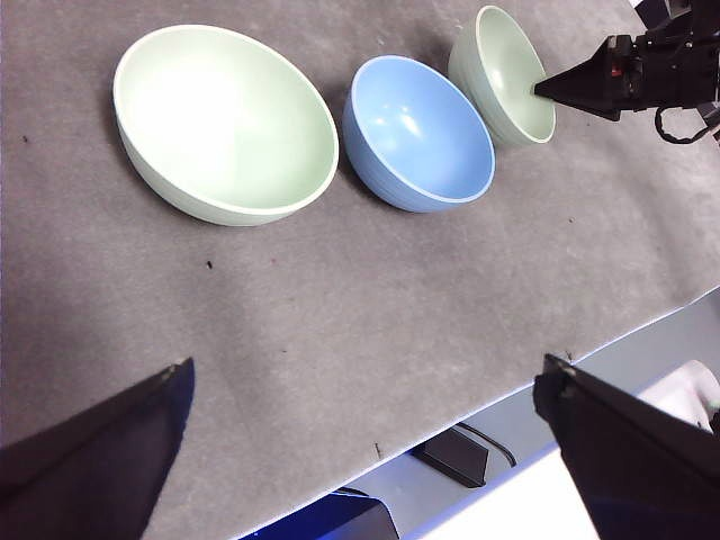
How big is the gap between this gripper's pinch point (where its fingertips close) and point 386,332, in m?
0.241

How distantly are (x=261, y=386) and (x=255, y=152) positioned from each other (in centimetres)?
16.6

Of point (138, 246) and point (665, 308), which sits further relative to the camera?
point (665, 308)

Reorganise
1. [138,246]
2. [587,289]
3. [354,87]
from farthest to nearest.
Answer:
[587,289]
[354,87]
[138,246]

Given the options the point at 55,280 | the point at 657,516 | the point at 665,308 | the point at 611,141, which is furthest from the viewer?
the point at 611,141

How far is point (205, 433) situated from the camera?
284 mm

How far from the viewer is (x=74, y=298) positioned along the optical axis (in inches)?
10.95

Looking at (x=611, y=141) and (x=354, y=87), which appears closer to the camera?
(x=354, y=87)

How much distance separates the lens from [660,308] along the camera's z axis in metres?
0.576

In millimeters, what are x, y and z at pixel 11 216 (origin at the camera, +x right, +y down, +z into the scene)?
(-194, -29, 279)

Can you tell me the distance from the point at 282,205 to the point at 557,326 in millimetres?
287

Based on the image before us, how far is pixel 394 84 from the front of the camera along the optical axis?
439mm

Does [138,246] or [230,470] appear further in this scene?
[138,246]

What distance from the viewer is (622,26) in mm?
897

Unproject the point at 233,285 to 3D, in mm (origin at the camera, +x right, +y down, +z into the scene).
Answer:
(-87, 9, 328)

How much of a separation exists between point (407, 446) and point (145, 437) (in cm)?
26.7

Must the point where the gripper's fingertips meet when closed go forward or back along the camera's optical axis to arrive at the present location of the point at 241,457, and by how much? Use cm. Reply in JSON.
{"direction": "forward", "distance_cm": 15.6}

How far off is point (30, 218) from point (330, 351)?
0.191m

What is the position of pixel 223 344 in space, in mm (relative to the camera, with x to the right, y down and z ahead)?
(-88, 45, 309)

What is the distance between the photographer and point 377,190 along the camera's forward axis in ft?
1.308

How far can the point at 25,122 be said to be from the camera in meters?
0.304

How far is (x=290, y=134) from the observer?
1.206 ft

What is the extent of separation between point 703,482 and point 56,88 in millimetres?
378

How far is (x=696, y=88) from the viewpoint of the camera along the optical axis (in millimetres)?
425

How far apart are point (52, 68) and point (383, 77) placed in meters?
0.237

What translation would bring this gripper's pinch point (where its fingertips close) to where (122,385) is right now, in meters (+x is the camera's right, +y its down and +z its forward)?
(-0.131, 0.034, 0.140)

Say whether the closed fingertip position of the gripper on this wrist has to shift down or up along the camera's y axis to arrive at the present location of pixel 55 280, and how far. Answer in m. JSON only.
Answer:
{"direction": "up", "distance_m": 0.021}
